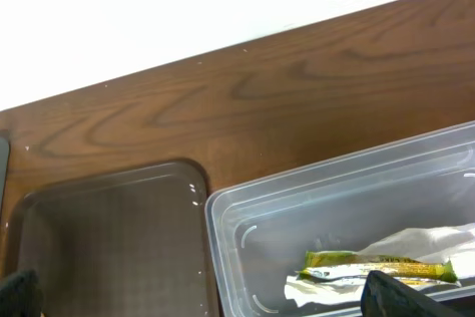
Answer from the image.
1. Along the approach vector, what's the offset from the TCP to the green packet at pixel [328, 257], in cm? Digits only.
20.4
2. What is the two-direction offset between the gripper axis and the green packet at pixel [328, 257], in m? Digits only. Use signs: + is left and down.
[-0.135, 0.144]
